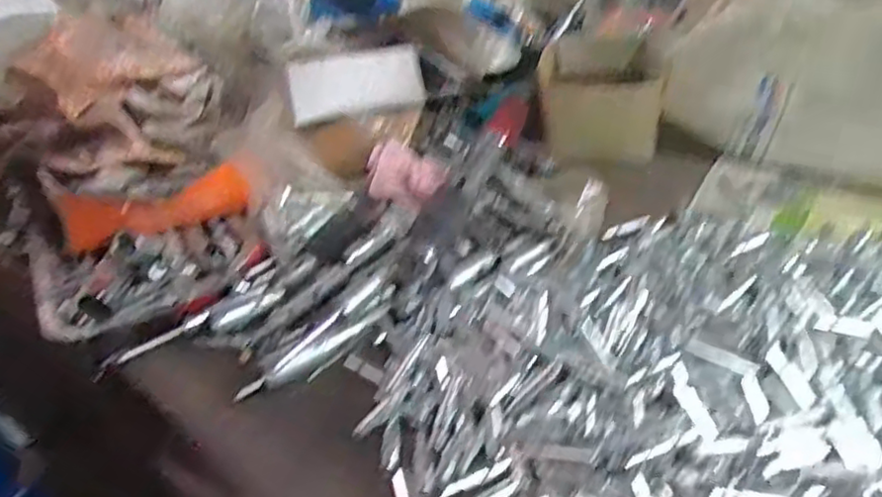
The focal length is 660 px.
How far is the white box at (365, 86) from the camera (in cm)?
70.2
